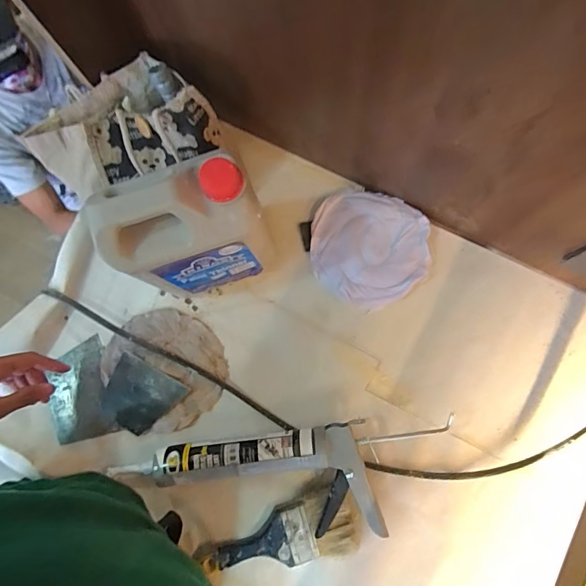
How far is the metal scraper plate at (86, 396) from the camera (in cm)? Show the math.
Edge pixels: (78, 344), (95, 438)
Actual size across the line of sight ~ 14.1 cm
Size in pixels = sqrt((95 - 78)**2 + (438 - 344)**2) = 96 px
Focal length ~ 420 px
Depth = focal length * actual size / size in pixels = 420 * 14.1 / 96 = 61.7 cm
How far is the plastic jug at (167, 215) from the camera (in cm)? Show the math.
Edge pixels: (100, 257), (259, 202)
Actual size across the line of sight ~ 21.5 cm
Size in pixels = sqrt((259 - 100)**2 + (257 - 202)**2) = 168 px
Depth = focal length * actual size / size in pixels = 420 * 21.5 / 168 = 53.8 cm
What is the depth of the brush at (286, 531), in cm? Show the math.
Edge pixels: (193, 556), (356, 513)
Actual size across the line of sight ~ 22.6 cm
Size in pixels = sqrt((356 - 193)**2 + (556 - 513)**2) = 169 px
Depth = focal length * actual size / size in pixels = 420 * 22.6 / 169 = 56.2 cm
